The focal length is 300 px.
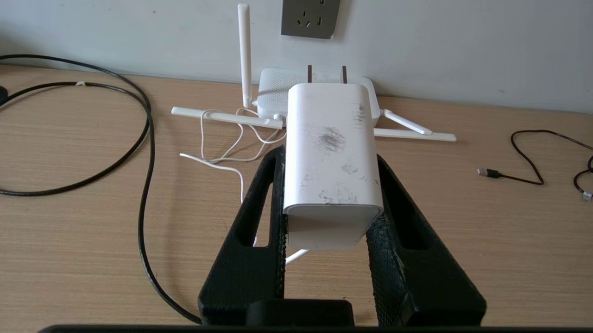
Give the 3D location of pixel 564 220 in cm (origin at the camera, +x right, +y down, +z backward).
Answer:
(36.7, 6.7, -40.7)

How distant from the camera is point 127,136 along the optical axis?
1.548ft

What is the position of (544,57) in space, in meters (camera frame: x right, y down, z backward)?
(0.436, -0.201, -0.523)

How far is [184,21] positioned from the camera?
19.00 inches

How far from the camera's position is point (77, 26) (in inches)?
19.26

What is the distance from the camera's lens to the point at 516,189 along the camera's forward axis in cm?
43.9

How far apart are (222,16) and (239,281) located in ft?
1.65

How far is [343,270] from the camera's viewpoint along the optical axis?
351 millimetres

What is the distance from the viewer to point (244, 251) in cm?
7.6

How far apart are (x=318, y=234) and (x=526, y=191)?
47.4cm

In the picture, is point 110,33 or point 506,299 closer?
point 506,299

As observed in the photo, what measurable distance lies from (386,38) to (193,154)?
367 millimetres

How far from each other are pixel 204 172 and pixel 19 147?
28.5 cm

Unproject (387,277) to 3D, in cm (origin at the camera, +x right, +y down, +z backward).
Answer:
(2.4, 2.8, -8.0)

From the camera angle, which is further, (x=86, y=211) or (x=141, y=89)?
(x=141, y=89)

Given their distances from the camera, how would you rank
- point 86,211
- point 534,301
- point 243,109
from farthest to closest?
point 243,109 → point 86,211 → point 534,301

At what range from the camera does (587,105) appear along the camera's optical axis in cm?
59.6

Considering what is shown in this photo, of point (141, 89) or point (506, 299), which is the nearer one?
point (506, 299)

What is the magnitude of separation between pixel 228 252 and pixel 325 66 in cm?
51.3

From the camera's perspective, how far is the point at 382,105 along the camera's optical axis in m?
0.56

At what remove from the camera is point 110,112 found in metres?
0.50

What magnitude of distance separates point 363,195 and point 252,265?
0.03 m

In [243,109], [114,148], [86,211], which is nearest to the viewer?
[86,211]
